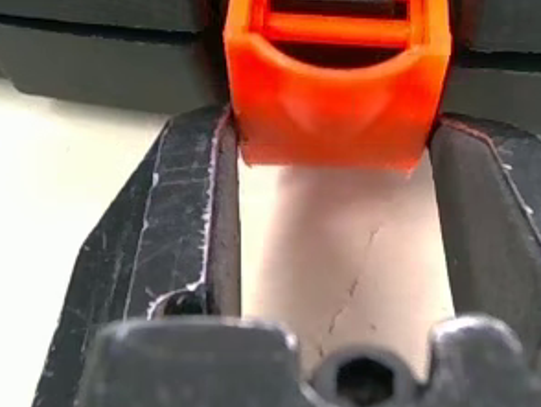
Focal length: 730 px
Query: How much distance separates the camera from point (188, 46)? [mm] Reply in plain English.
Result: The image puts point (188, 46) at a depth of 98 mm.
Query: quick q: point (269, 258) farther from cam than point (83, 10)? Return a boolean.
Result: True
Query: Depth of point (116, 67) from the viewer? [mm] Reply in plain English.
Result: From the look of it, point (116, 67) is 108 mm from the camera.
Query: Say how far point (442, 188) is from point (83, 10). [mm] Reply in plain English.
Result: The real-world distance between point (442, 188) and point (83, 10) is approximately 54 mm.
Query: With point (442, 188) as zero, what's the depth of point (264, 209)? [mm] Reply in plain English.
Result: In this image, point (264, 209) is behind point (442, 188) by roughly 28 mm.
Query: How far does the camera sit from point (249, 146)? [mm] Reply in plain English.
Result: The distance between the camera and point (249, 146) comes out to 104 mm.
Query: How far is point (116, 67) away from point (188, 46)? [mm] Reply in plain English.
Result: The direct distance between point (116, 67) and point (188, 46) works out to 16 mm.
